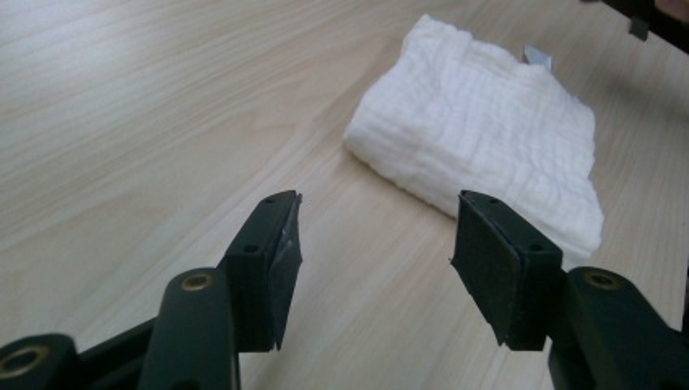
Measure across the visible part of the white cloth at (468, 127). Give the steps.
Real size ≈ 13.7 cm
Edge pixels: (375, 84), (592, 185)
Size in pixels = sqrt((592 - 375)^2 + (185 - 84)^2) = 239 px
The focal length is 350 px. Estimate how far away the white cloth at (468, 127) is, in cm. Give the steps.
Depth = focal length * real size / size in pixels = 350 * 13.7 / 239 = 20.1 cm
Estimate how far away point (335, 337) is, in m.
0.15
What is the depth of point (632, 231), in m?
0.23
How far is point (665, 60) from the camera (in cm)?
37.7
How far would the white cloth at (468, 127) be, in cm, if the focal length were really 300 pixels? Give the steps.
Depth = focal length * real size / size in pixels = 300 * 13.7 / 239 = 17.2 cm
